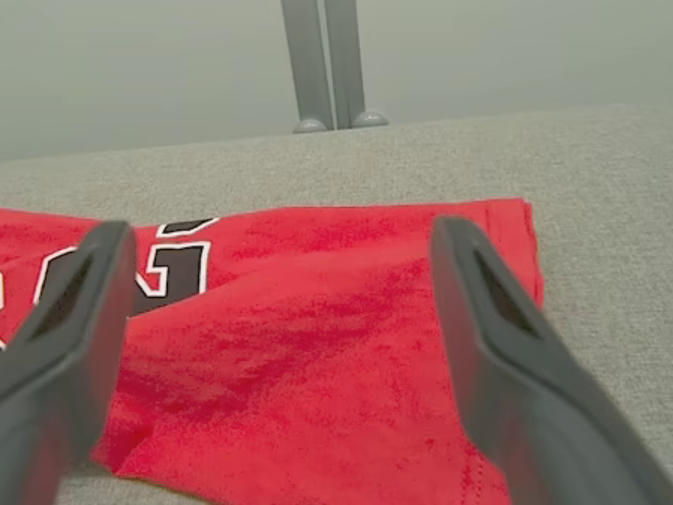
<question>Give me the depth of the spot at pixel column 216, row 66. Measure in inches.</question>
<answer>It's roughly 30.6 in from the lens.</answer>
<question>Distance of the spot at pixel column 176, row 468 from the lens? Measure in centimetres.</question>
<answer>It's about 27.2 cm away.</answer>
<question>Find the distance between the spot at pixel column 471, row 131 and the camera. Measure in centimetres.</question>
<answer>Close to 48.5 cm.</answer>
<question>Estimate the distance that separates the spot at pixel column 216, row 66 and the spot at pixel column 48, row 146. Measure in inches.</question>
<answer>That's roughly 9.0 in.</answer>
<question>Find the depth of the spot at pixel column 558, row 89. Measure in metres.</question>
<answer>0.787 m.</answer>
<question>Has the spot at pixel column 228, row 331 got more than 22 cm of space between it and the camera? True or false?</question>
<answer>True</answer>
